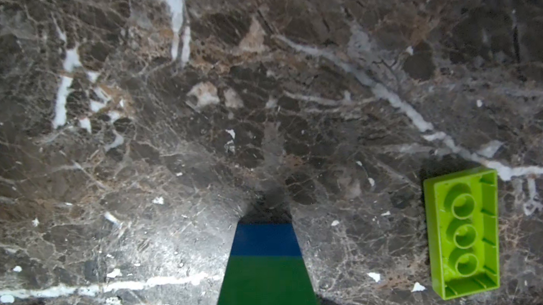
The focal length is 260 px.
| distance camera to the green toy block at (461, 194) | 0.132 m. |
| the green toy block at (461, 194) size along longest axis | 0.066 m. |
